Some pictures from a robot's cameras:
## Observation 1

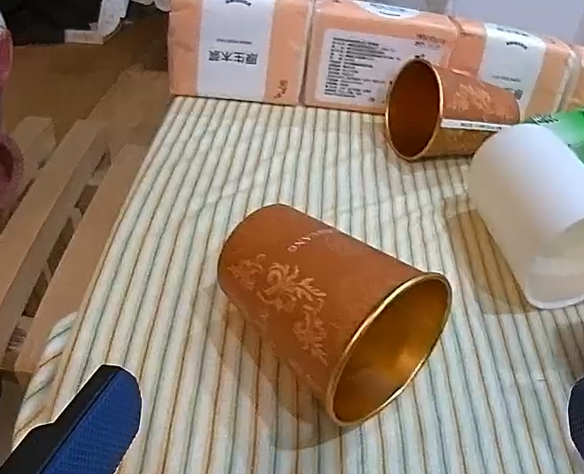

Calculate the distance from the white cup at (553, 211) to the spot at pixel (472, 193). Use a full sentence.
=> A straight line from the white cup at (553, 211) to the spot at pixel (472, 193) would be 2.8 inches long.
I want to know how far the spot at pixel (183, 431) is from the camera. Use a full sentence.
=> Relative to the camera, the spot at pixel (183, 431) sits at a depth of 8.1 inches.
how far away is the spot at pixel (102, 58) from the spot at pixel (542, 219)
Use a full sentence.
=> The spot at pixel (102, 58) lies at a distance from the spot at pixel (542, 219) of about 47.1 inches.
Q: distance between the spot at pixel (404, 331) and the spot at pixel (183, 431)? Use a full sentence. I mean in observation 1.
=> The straight-line distance between the spot at pixel (404, 331) and the spot at pixel (183, 431) is 4.2 inches.
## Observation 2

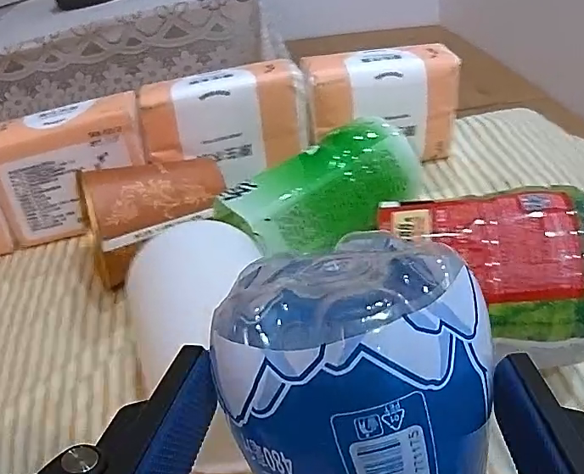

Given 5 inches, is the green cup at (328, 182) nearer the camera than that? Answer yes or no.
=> no
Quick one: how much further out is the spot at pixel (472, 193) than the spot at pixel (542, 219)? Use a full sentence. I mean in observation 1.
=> The additional distance from the camera to the spot at pixel (472, 193), beyond the spot at pixel (542, 219), is 2.5 inches.
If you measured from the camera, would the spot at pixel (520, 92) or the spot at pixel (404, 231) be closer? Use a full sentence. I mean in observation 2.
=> From the camera's viewpoint, the closer of the spot at pixel (520, 92) and the spot at pixel (404, 231) is the spot at pixel (404, 231).
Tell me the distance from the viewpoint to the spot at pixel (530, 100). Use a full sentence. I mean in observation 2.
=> The spot at pixel (530, 100) appears at a camera distance of 46.8 inches.
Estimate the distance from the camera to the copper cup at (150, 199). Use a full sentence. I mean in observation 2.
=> The copper cup at (150, 199) appears at a camera distance of 11.4 inches.
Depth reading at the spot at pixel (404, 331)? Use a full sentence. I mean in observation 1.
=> The distance from the camera to the spot at pixel (404, 331) comes out to 9.1 inches.
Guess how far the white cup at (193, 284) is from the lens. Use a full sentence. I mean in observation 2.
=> Along the camera's viewing axis, the white cup at (193, 284) is 8.1 inches out.
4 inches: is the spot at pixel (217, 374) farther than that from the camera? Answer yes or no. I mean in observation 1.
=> yes
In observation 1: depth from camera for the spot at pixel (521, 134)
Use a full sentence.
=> The distance from the camera to the spot at pixel (521, 134) is 11.3 inches.
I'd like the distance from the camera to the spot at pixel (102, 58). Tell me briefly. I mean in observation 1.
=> The spot at pixel (102, 58) sits 46.6 inches from the camera.
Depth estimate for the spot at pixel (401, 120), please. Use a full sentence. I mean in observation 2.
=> The distance from the camera to the spot at pixel (401, 120) is 14.2 inches.
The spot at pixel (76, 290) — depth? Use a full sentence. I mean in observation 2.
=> The image puts the spot at pixel (76, 290) at a depth of 12.5 inches.
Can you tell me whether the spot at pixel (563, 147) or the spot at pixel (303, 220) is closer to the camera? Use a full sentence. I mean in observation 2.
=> Of the spot at pixel (563, 147) and the spot at pixel (303, 220), the lower depth value goes to the spot at pixel (303, 220).
